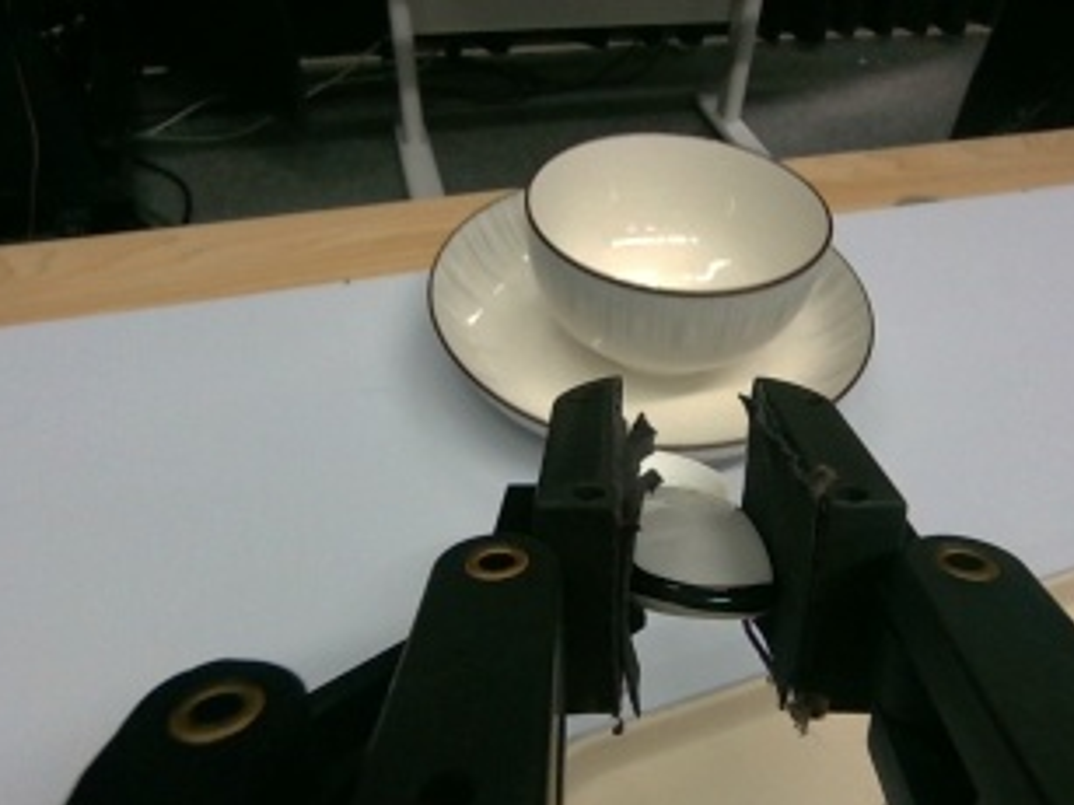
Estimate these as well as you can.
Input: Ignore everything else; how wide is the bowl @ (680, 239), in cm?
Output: I'd say 10.8 cm.
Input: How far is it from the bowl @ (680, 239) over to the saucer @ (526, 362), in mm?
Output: It comes to 87 mm.
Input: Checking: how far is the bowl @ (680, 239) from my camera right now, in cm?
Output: I'd say 33.0 cm.
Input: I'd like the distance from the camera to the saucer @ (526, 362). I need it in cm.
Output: Around 31.1 cm.
